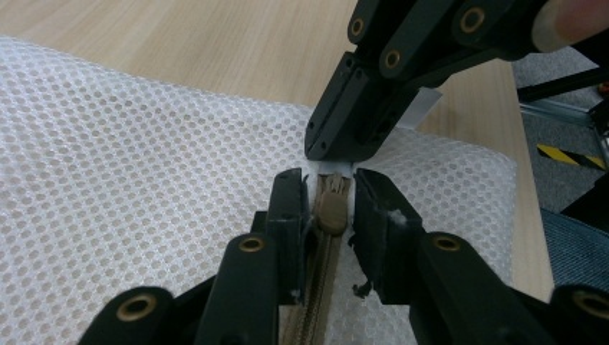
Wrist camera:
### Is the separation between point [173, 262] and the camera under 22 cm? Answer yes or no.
yes

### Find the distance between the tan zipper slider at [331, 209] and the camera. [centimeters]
9.6 cm

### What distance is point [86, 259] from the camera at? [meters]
0.098 m

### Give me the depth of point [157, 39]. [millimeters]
156 mm

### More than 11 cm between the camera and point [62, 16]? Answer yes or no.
yes

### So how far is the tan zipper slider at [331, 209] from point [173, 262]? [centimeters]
5.3 cm

